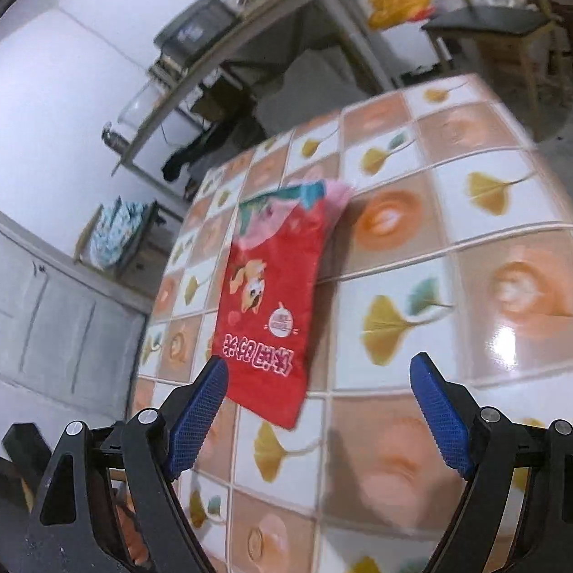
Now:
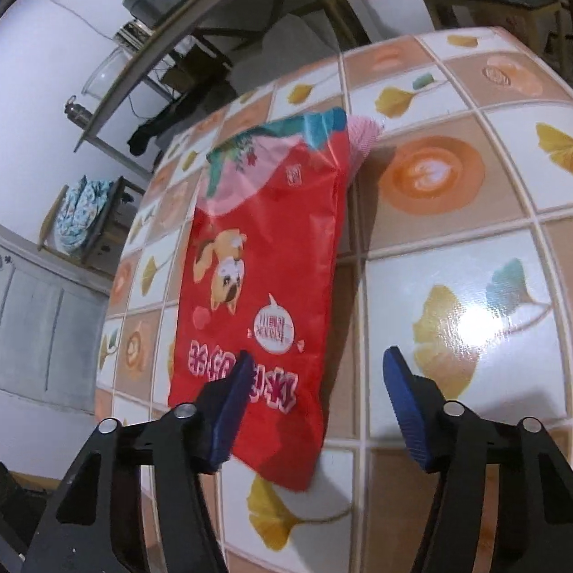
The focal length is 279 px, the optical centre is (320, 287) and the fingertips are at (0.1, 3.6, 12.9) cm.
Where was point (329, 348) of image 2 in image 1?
[313, 333]
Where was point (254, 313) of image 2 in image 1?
[269, 314]
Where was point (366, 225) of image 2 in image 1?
[343, 257]
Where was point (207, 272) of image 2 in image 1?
[239, 287]
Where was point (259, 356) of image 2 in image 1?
[271, 341]
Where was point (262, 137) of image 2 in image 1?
[275, 198]
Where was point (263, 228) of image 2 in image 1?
[276, 259]
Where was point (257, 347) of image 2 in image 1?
[270, 334]
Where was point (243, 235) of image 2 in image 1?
[264, 263]
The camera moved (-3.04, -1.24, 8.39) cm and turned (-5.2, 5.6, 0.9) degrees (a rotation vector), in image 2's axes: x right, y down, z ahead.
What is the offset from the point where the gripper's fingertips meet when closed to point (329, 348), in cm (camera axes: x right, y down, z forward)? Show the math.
In image 1: (313, 333)
Lens distortion: small
Without the rotation = (313, 333) rotated by (5.2, -5.6, -0.9) degrees = (286, 308)
Disparity in x = 286 − 329 = -43 px
Pixels from centre = 286 − 320 = -34 px
Depth = (focal length × move right − pixels from centre × move ahead) ÷ disparity = (279 × (-3.04) − (-34) × 8.39) ÷ (-43) = (-848.16 − (-285.26)) ÷ (-43) = -562.9 ÷ (-43) = 13.1 cm
Right of the camera = (x − centre x) × depth ÷ focal length = (329 − 320) × 13.1 ÷ 279 = 0.4 cm
Down from the camera = (y − centre y) × depth ÷ focal length = (348 − 287) × 13.1 ÷ 279 = 2.9 cm
Offset = (right, down, depth) − fingertips = (0.4, 2.9, 13.1) − (0.1, 3.6, 12.9) = (0.3, -0.7, 0.2) cm
Would closing now pinch that exact spot? yes
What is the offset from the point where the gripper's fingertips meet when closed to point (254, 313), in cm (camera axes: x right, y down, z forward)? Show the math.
In image 1: (269, 314)
Lens distortion: small
Without the rotation = (269, 314) rotated by (5.2, -5.6, -0.9) degrees = (241, 290)
Disparity in y = 290 − 313 = -23 px
Pixels from centre = 290 − 287 = 3 px
Depth = (focal length × move down − pixels from centre × move ahead) ÷ disparity = (279 × (-1.24) − 3 × 8.39) ÷ (-23) = (-345.96 − 25.17) ÷ (-23) = -371.13 ÷ (-23) = 16.1 cm
Right of the camera = (x − centre x) × depth ÷ focal length = (254 − 320) × 16.1 ÷ 279 = -3.8 cm
Down from the camera = (y − centre y) × depth ÷ focal length = (313 − 287) × 16.1 ÷ 279 = 1.5 cm
Offset = (right, down, depth) − fingertips = (-3.8, 1.5, 16.1) − (0.1, 3.6, 12.9) = (-3.9, -2.1, 3.2) cm
Would closing now pinch that exact spot? no
